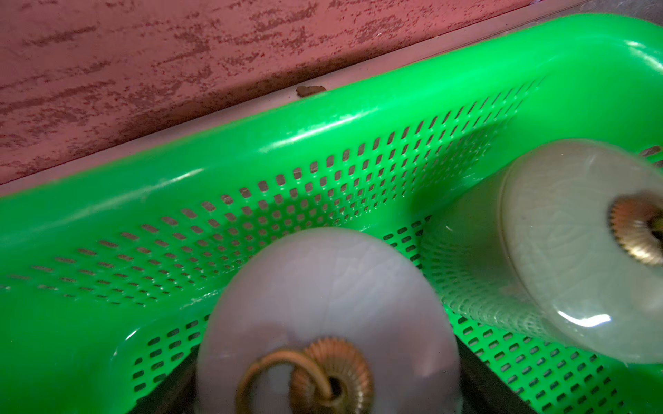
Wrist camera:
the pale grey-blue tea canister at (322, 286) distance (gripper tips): 0.04 m.
